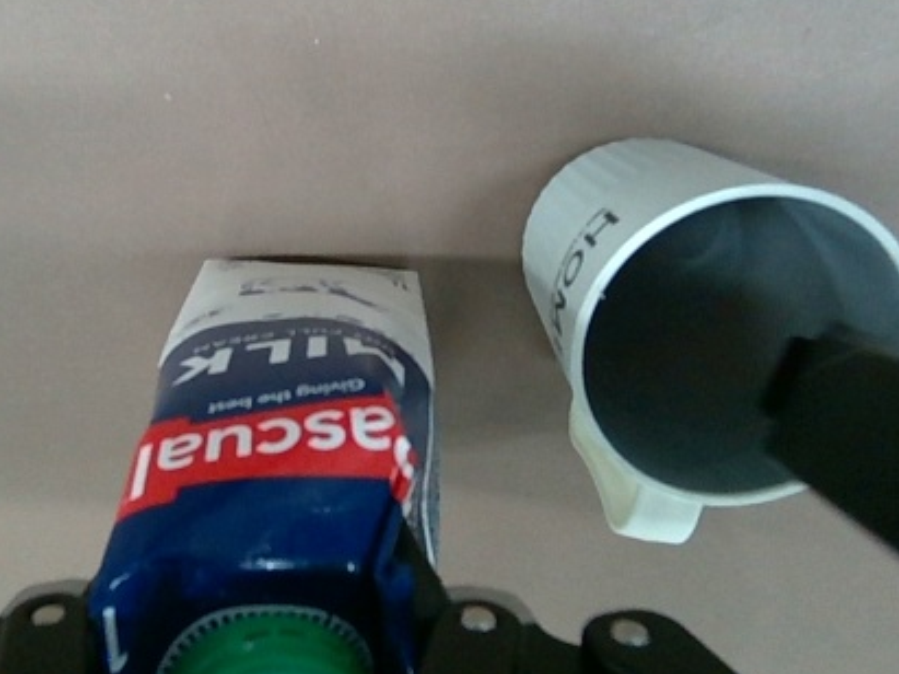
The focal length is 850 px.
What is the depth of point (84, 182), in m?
0.295
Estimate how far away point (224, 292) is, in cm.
22.7
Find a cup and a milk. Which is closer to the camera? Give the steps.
Cup: at (602, 246), depth ≈ 20.1 cm
Milk: at (278, 379), depth ≈ 15.9 cm
Comparison: 15.9 < 20.1
Closer to the camera: milk
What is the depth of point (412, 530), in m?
0.132
